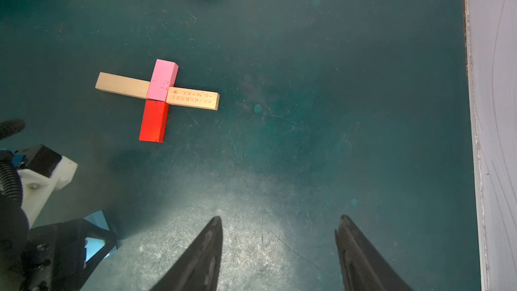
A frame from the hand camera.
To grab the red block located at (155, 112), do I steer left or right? Left
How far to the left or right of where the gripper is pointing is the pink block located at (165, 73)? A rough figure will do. Left: 178 mm
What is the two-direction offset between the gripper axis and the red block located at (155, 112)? Left: 187 mm and down: 33 mm
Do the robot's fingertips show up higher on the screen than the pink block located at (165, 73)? No
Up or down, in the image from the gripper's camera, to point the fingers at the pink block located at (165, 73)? Up
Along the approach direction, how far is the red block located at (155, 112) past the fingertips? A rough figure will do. 207 mm
